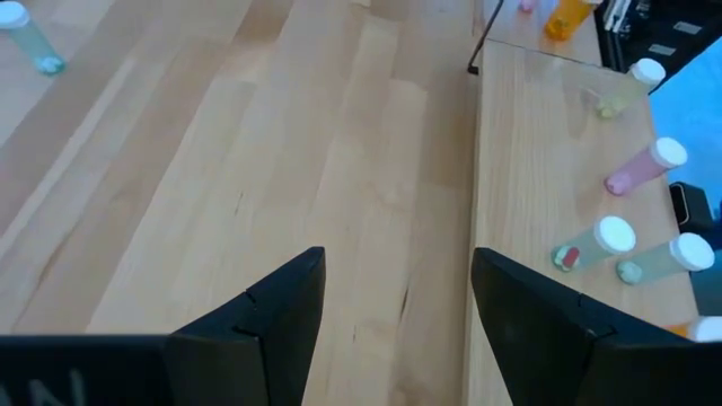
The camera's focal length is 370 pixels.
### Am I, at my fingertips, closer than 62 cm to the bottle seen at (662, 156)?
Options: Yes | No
Yes

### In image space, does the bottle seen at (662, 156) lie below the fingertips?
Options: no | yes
no

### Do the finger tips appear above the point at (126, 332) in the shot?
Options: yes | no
yes

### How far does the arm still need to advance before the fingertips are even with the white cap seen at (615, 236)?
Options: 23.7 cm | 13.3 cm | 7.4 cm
13.3 cm

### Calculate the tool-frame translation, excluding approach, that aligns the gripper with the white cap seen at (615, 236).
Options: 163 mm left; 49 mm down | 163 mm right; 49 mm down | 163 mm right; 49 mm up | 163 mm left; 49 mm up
163 mm right; 49 mm down

